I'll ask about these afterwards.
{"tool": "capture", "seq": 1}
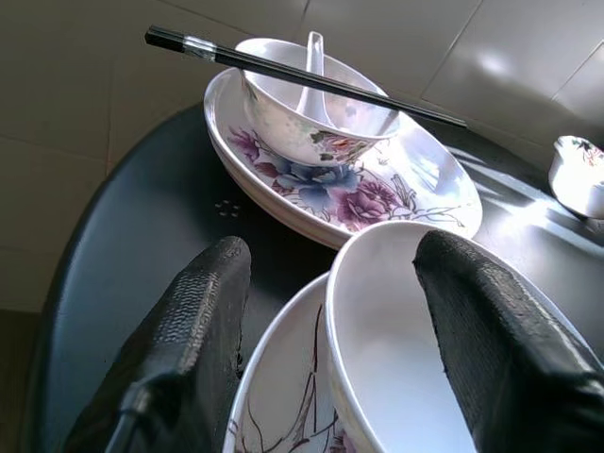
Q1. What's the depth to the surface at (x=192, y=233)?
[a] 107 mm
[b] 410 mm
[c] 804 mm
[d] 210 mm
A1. d

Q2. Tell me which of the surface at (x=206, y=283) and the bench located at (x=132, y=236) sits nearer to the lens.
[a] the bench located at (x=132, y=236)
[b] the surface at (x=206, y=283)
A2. b

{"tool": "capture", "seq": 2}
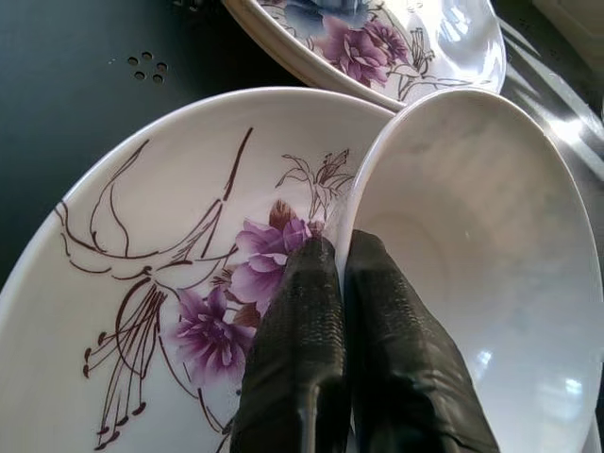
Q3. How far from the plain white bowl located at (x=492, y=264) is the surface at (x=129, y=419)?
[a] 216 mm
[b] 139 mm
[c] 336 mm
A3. b

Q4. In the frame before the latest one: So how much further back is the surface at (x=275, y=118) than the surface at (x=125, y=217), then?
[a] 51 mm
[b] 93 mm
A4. a

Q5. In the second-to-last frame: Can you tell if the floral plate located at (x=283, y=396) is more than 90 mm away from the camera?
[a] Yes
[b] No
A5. a

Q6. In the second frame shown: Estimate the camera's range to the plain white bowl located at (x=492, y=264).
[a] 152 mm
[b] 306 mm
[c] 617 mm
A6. a

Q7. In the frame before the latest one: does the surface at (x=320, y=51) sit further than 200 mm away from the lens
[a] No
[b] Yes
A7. b

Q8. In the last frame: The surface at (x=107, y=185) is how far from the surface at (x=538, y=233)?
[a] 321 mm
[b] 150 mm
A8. b

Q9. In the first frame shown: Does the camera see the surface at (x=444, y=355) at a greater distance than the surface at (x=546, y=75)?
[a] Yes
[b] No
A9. b

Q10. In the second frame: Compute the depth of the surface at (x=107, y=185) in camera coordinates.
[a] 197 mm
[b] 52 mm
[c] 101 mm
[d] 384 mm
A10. c

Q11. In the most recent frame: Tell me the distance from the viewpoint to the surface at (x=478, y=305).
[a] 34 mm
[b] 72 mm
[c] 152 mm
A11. c

